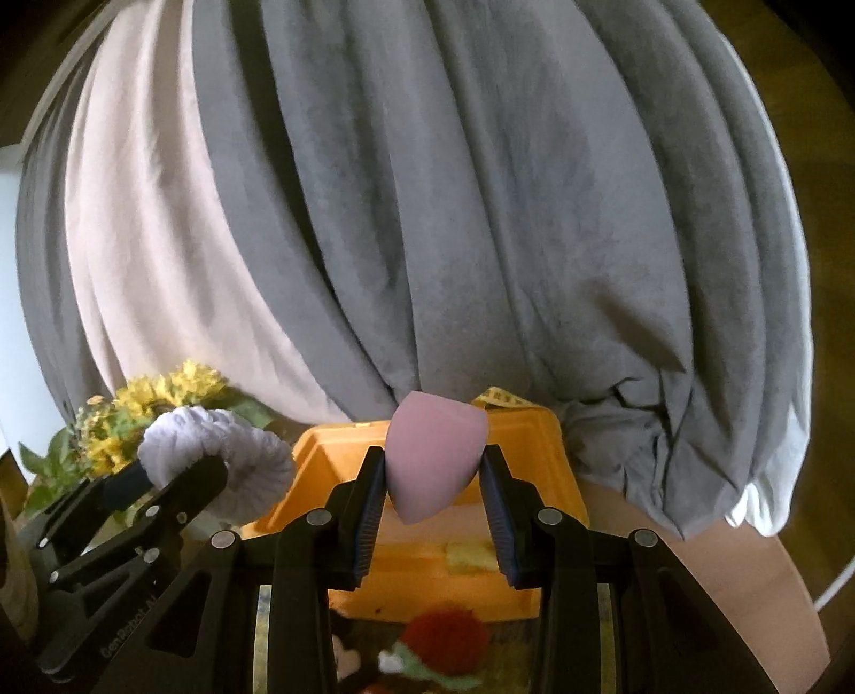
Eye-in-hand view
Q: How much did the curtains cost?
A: I can't tell the price of the curtains from the photo.
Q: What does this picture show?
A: A black gripper holds a pink, rounded sponge-like object in front of an orange bin, with another gripper holding something fluffy and pale, yellow flowers at the left and grey and pale pink curtains behind.
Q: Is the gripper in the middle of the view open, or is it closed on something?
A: It is closed on an object held between its jaws.
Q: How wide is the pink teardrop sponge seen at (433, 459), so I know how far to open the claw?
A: 33 mm
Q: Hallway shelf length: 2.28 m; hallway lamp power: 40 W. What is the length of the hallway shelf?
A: 2.28 m
